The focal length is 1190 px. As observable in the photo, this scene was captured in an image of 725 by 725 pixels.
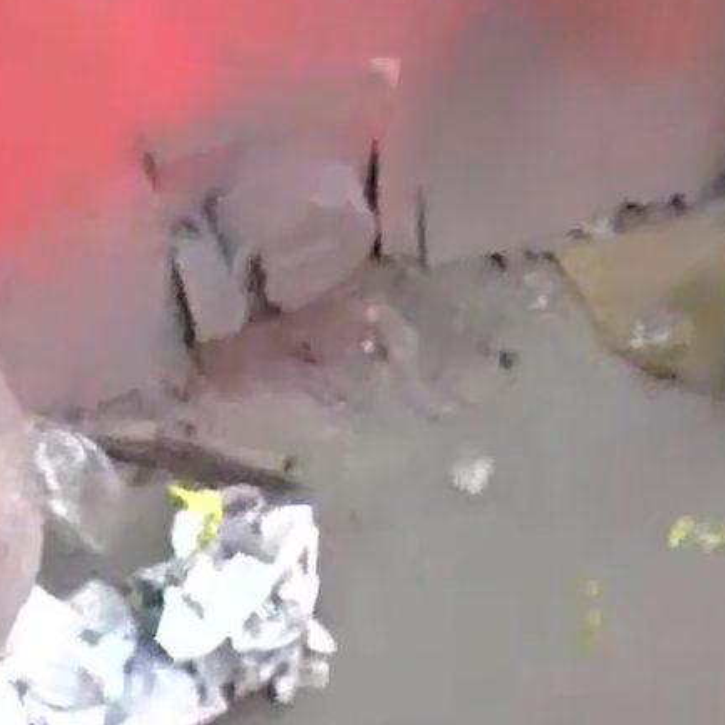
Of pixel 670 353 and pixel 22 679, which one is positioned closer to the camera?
pixel 22 679

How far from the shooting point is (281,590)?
1.29m

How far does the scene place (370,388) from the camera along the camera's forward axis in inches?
67.21

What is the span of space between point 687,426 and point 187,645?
2.392 feet

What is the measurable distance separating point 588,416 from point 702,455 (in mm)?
153

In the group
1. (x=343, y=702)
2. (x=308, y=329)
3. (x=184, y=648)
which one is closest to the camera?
(x=184, y=648)

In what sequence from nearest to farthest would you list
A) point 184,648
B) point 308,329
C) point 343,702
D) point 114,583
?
point 184,648 < point 343,702 < point 114,583 < point 308,329

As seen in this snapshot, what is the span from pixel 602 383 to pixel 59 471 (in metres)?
0.72

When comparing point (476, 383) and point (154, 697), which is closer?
point (154, 697)

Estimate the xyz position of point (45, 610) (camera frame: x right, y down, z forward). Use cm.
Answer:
(-36.1, 28.2, 134.6)

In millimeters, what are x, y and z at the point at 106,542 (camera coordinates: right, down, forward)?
(-325, 228, 1500)

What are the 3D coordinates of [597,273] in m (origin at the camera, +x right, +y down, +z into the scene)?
(0.366, -0.140, 1.862)

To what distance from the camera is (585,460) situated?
1.57m

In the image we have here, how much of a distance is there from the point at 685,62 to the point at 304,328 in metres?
0.64

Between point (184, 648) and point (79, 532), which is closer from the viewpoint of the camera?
point (184, 648)

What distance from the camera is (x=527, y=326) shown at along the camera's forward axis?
65.97 inches

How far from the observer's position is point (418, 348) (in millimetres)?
1706

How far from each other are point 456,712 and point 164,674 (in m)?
0.34

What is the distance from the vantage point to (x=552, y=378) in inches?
64.19

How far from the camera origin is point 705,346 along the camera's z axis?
5.181 ft

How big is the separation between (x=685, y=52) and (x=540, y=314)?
40.6 centimetres

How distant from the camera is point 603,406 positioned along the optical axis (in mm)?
1606

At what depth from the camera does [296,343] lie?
168.7cm
